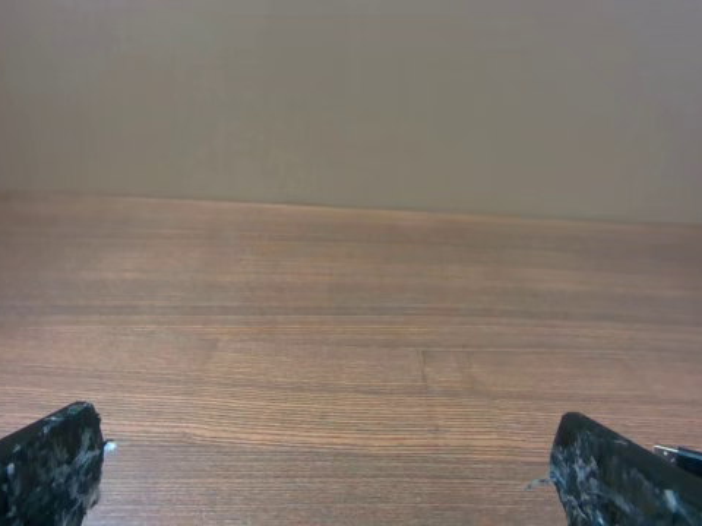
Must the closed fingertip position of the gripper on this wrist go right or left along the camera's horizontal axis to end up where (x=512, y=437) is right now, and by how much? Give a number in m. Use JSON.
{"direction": "right", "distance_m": 0.111}

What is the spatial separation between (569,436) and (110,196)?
63.3 cm

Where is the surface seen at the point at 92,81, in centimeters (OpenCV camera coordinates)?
(-30.3, -21.3, 54.2)

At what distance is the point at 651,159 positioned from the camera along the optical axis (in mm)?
611

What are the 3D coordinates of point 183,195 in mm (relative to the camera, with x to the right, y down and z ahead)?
(-221, -89, 617)

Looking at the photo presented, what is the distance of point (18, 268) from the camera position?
44.2 cm

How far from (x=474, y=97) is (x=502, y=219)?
163 mm

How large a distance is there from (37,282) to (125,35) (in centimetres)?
29.1

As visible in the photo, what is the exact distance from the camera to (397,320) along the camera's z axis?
0.419m

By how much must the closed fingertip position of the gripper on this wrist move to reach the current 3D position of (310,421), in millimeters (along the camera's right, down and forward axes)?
(-23, 72, 220)

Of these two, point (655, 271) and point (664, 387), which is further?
point (655, 271)

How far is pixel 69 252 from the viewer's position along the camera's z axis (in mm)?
476

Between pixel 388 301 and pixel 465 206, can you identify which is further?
pixel 465 206

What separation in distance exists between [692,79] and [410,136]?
0.333m

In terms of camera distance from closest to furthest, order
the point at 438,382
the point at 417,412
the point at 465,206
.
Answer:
the point at 417,412
the point at 438,382
the point at 465,206

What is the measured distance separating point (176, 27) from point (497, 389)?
495 millimetres

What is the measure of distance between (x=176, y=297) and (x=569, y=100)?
19.59 inches

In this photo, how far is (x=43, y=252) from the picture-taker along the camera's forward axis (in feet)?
1.548

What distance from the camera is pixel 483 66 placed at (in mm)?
550

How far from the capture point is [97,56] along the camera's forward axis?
1.735 feet

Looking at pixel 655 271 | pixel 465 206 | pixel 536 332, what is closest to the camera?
pixel 536 332

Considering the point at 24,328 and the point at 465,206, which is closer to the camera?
the point at 24,328

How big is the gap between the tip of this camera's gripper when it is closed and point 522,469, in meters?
0.248

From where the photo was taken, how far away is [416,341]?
0.397 metres

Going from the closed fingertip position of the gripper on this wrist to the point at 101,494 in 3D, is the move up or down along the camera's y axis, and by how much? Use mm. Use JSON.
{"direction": "down", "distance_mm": 95}

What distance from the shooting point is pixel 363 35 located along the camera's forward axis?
1.739 feet

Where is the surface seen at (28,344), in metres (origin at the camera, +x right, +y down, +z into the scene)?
(-0.249, 0.063, 0.354)
